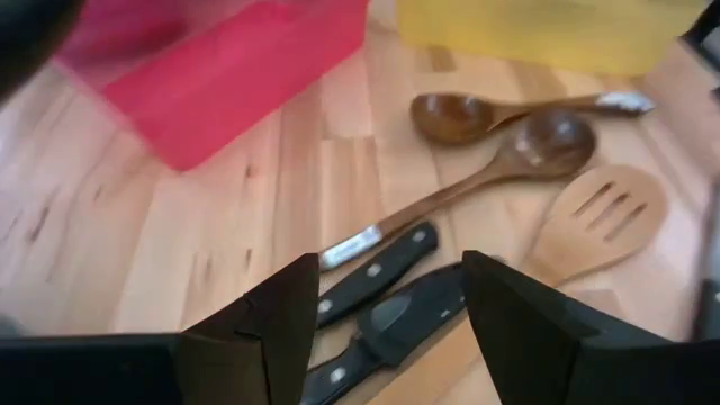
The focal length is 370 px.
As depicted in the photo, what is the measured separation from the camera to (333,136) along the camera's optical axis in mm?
309

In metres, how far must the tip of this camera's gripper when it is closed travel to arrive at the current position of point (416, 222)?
0.145

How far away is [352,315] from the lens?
21.8 centimetres

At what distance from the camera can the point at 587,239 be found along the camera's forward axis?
24.1 centimetres

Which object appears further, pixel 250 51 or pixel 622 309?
pixel 250 51

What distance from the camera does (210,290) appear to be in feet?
0.760

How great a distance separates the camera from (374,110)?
1.069 feet

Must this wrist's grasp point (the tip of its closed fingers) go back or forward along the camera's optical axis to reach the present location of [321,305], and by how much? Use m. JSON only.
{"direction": "forward", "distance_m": 0.099}

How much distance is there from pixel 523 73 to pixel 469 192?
0.161m

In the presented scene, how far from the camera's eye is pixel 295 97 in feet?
1.126

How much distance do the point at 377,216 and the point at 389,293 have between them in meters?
0.059

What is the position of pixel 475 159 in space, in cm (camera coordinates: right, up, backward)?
(8.9, 3.7, -28.7)

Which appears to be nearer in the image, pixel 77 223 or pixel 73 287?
pixel 73 287

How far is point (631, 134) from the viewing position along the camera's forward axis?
0.294 meters

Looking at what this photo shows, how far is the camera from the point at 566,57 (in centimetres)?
34.2

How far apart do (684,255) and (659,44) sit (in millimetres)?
191

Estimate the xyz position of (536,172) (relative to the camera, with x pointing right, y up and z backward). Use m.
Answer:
(0.126, 0.024, -0.263)

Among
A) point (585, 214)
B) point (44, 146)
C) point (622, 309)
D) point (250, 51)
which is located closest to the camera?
point (622, 309)

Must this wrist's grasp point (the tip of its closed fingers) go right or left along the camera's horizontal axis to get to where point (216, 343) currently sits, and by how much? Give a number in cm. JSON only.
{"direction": "left", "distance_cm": 2.8}

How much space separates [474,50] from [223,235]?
0.303 metres

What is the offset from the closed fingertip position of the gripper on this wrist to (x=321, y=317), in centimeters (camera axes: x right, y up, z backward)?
(-3.3, -4.4, -9.7)

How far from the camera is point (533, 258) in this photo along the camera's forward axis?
0.232m

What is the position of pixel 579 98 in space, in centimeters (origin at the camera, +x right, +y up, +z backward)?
(18.5, 9.1, -30.6)

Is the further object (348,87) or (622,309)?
(348,87)

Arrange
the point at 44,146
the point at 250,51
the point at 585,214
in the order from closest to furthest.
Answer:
the point at 585,214 → the point at 250,51 → the point at 44,146

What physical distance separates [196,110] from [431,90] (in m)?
0.204

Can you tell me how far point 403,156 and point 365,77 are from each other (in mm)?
112
